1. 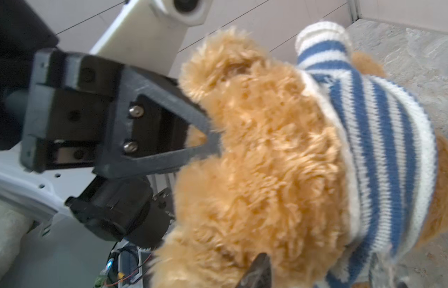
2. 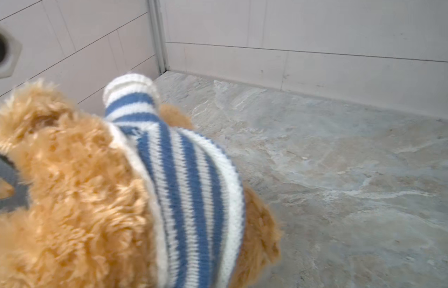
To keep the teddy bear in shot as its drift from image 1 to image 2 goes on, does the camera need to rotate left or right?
left

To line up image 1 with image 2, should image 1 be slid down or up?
down

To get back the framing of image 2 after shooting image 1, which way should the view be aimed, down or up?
up

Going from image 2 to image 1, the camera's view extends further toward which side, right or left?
left

